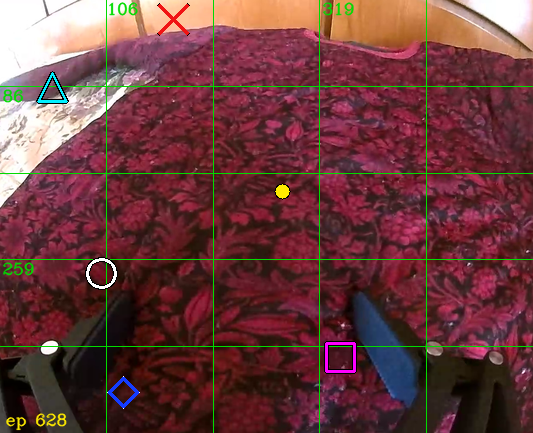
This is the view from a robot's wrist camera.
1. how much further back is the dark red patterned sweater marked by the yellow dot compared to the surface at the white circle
Roughly 0.03 meters.
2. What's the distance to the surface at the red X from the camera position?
Roughly 0.39 meters.
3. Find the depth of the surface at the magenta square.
Roughly 0.09 meters.
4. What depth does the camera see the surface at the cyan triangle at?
Roughly 0.27 meters.
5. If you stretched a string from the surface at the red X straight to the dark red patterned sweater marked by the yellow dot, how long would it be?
Roughly 0.50 meters.
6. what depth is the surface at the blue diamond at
Roughly 0.08 meters.
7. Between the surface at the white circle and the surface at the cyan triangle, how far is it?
Roughly 0.38 meters.
